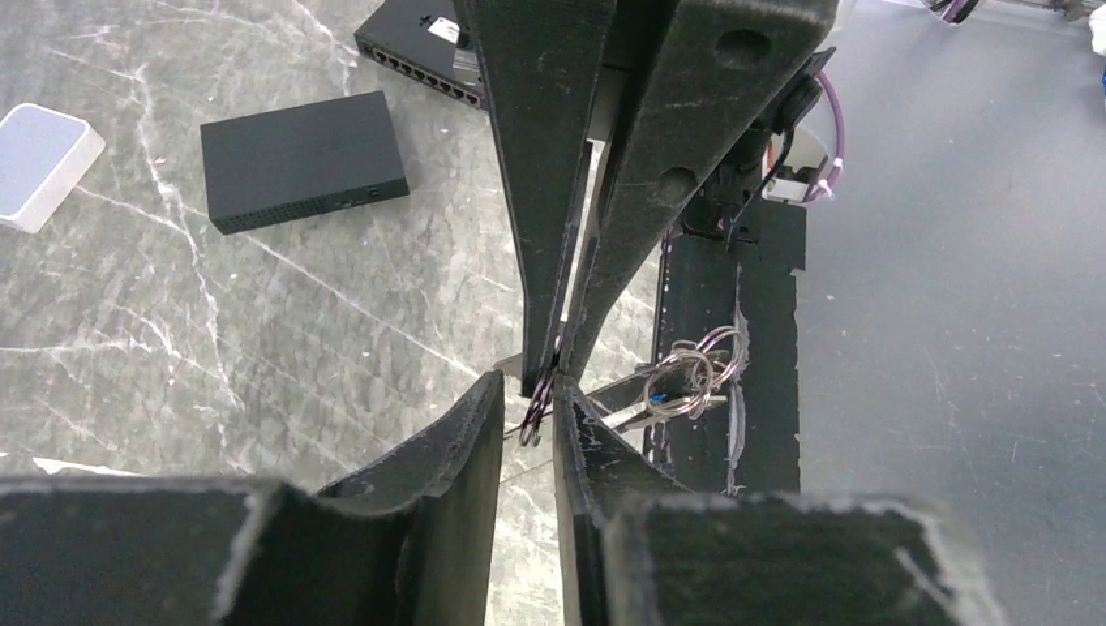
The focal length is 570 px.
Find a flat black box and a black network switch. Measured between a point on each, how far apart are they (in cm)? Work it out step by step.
Flat black box: at (300, 163), depth ~ 47.1 cm
Black network switch: at (418, 52), depth ~ 52.9 cm
Difference in the image plane ~ 14.7 cm
Depth difference = 52.9 - 47.1 = 5.8 cm
Distance = sqrt(difference in the image plane**2 + depth difference**2) = sqrt(14.7**2 + 5.8**2) = 15.8 cm
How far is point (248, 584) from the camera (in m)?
0.031
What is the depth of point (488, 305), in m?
0.463
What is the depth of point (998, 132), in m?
0.574
